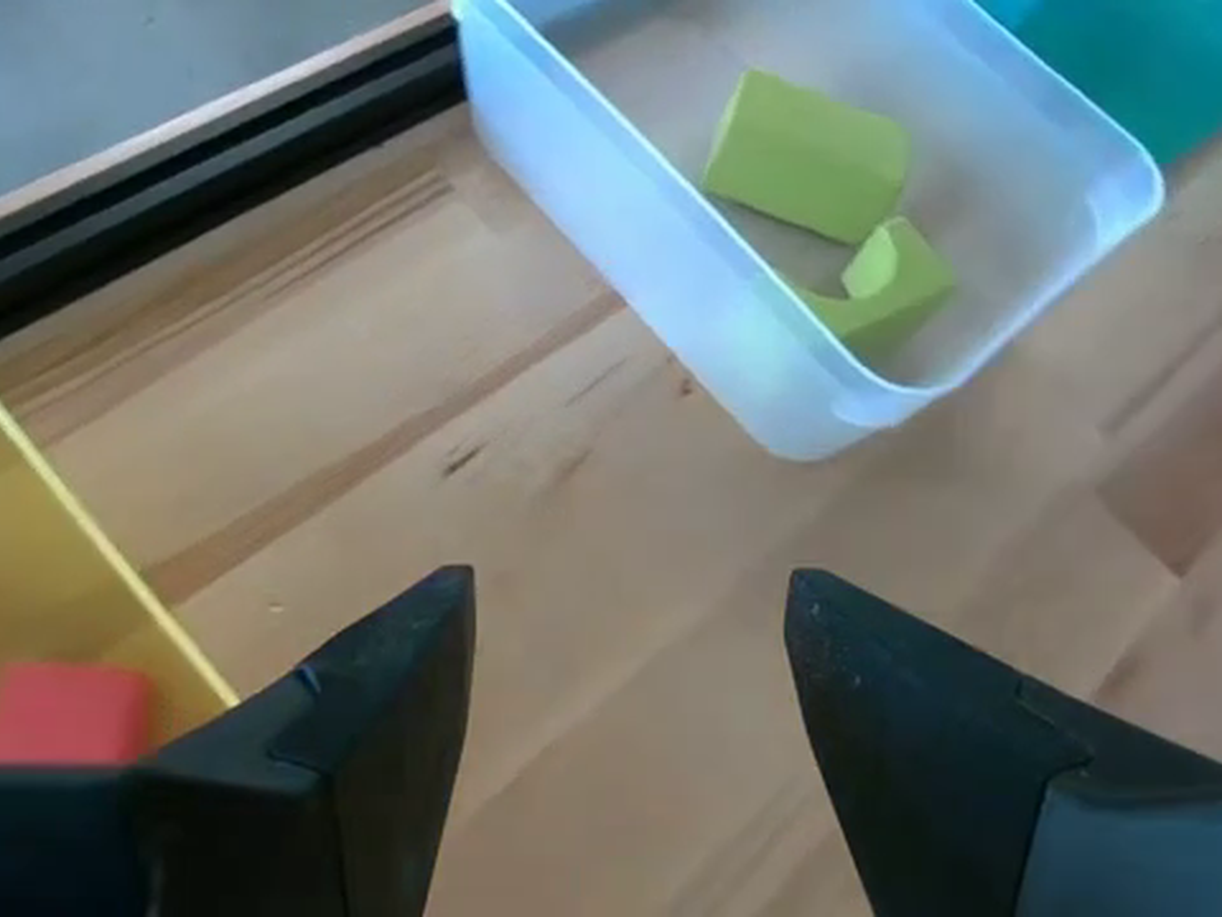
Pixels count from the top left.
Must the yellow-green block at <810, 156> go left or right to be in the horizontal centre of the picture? left
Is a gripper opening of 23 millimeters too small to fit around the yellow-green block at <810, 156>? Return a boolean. true
